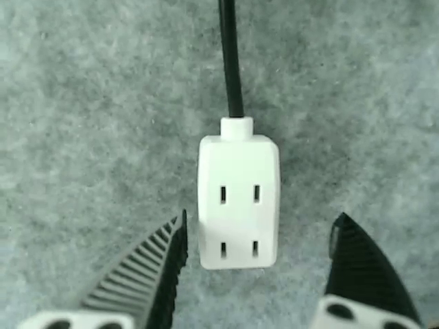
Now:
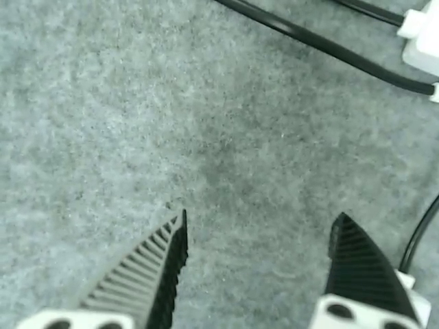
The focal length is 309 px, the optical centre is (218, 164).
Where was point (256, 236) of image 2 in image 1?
[27, 139]
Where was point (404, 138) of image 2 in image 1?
out of view
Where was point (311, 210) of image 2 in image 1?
[80, 77]
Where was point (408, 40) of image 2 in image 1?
out of view
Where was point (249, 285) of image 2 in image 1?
[54, 202]
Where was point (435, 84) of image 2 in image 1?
out of view
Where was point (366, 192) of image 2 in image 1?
[146, 22]
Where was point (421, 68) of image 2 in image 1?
out of view
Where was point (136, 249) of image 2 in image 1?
on the gripper
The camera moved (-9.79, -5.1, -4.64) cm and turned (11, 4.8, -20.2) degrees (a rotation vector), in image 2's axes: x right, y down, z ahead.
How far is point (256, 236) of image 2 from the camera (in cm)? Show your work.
Match in image 1: (27, 139)
Lens distortion: small
Without the rotation = (27, 139) rotated by (-11, -4.8, 20.2) degrees = (5, 126)
Disparity in x = 5 - 256 = -251 px
Pixels from centre = 5 - 218 = -213 px
Depth = (focal length * move right - pixels from centre * move ahead) / disparity = (309 * (-9.79) - (-213) * (-4.64)) / (-251) = (-3025.11 - 988.32) / (-251) = -4013.43 / (-251) = 16.0 cm
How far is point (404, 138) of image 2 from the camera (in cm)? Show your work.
Match in image 1: out of view, so can't triangulate
Depth: about 16.2 cm
